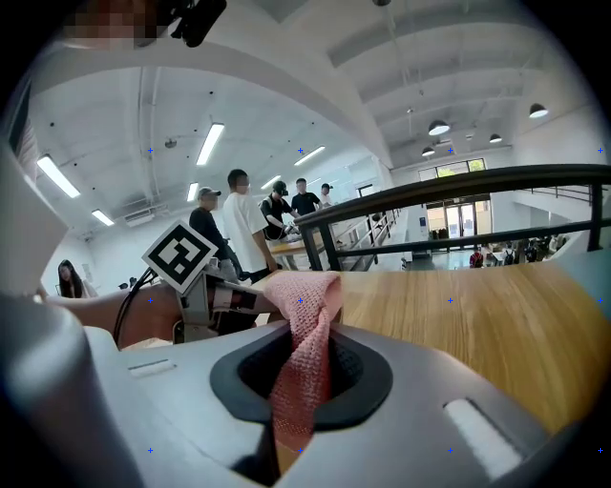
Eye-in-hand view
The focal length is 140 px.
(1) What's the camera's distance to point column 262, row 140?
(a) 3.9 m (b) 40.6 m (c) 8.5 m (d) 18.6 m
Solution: a
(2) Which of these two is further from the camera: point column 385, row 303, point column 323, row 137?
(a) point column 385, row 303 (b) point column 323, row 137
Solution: b
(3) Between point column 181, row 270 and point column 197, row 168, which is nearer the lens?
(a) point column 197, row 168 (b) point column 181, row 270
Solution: b
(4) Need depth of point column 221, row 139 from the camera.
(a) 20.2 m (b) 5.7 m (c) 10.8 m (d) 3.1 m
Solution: d
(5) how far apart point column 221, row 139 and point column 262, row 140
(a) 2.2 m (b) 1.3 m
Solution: b
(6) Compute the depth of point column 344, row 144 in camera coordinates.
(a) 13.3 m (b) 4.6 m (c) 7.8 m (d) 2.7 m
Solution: b
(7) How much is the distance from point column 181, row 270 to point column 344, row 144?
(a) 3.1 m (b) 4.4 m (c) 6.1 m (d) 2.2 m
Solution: c
